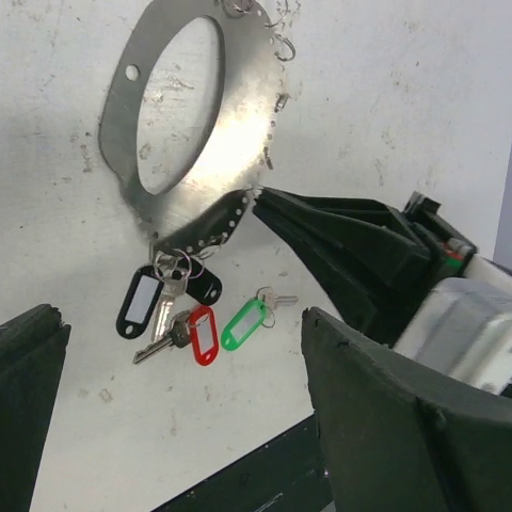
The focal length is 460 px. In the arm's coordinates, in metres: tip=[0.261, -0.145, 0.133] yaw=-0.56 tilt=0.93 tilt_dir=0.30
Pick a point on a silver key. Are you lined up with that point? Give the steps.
Silver key: pixel (174, 338)
Going straight down, the gripper lands at: (31, 251)
Offset right in the image ≈ 0.094 m
Offset up in the image ≈ -0.074 m
Image right, in the arm's axes = (cos(yaw), sin(yaw)) = (cos(-0.56), sin(-0.56)) = (0.847, -0.531)
Image up, in the arm's axes = (-sin(yaw), cos(yaw)) = (0.531, 0.847)
Move = offset right * image right + offset up * image up = 0.094 * (0.847, -0.531) + (-0.074) * (0.531, 0.847) = (0.040, -0.113) m
Target = tip + move = (0.261, -0.145) + (0.040, -0.113) = (0.301, -0.258) m
Length of the move = sqrt(0.040^2 + (-0.113)^2) = 0.120 m
Lined up (within 0.02 m)? 0.120 >= 0.02, so no
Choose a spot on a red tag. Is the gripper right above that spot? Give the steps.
Red tag: pixel (203, 325)
Going straight down, the gripper lands at: (31, 251)
Offset right in the image ≈ 0.119 m
Offset up in the image ≈ -0.072 m
Image right, in the arm's axes = (cos(yaw), sin(yaw)) = (cos(-0.56), sin(-0.56)) = (0.847, -0.531)
Image up, in the arm's axes = (-sin(yaw), cos(yaw)) = (0.531, 0.847)
Move = offset right * image right + offset up * image up = 0.119 * (0.847, -0.531) + (-0.072) * (0.531, 0.847) = (0.063, -0.124) m
Target = tip + move = (0.261, -0.145) + (0.063, -0.124) = (0.324, -0.269) m
Length of the move = sqrt(0.063^2 + (-0.124)^2) = 0.139 m
Lined up (within 0.02 m)? 0.139 >= 0.02, so no
